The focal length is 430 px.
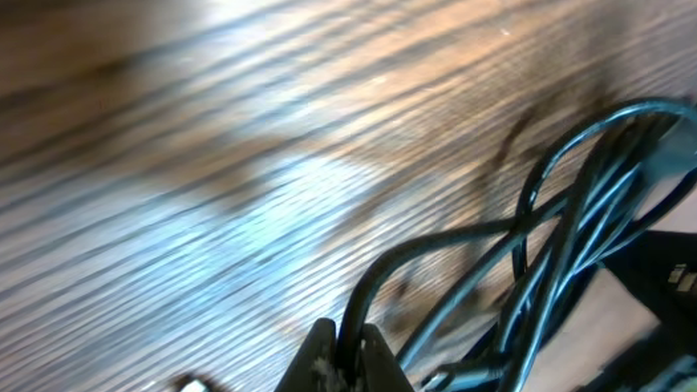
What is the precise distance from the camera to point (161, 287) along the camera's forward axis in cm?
11.1

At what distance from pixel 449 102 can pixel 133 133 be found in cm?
8.3

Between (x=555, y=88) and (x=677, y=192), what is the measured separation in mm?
134

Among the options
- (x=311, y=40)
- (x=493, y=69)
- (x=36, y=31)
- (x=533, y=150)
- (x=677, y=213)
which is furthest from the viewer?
(x=677, y=213)

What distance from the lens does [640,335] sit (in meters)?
0.347

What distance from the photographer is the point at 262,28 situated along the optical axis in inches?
3.55

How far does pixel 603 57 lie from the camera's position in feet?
0.484

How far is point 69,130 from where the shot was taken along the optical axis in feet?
0.273

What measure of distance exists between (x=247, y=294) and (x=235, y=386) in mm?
41

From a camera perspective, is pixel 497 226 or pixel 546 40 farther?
pixel 497 226

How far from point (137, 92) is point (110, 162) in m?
0.016

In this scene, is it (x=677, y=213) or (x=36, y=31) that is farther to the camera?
(x=677, y=213)

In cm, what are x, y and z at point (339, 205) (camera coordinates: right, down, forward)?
(-0.3, 0.3, 12.5)

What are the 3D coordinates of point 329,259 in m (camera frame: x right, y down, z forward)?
(-0.006, 0.020, 0.135)

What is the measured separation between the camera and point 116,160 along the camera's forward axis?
90 mm

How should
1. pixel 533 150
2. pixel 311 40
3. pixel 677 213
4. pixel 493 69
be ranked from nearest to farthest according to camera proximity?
1. pixel 311 40
2. pixel 493 69
3. pixel 533 150
4. pixel 677 213

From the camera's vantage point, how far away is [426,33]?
10.9 centimetres

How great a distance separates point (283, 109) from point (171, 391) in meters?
0.094

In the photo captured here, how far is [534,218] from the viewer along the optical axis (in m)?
0.163

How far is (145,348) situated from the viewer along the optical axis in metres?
0.119

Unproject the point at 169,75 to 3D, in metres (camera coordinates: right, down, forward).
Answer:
(-0.036, -0.024, 0.086)

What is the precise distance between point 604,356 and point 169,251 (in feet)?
1.151

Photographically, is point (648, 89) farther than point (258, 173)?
Yes
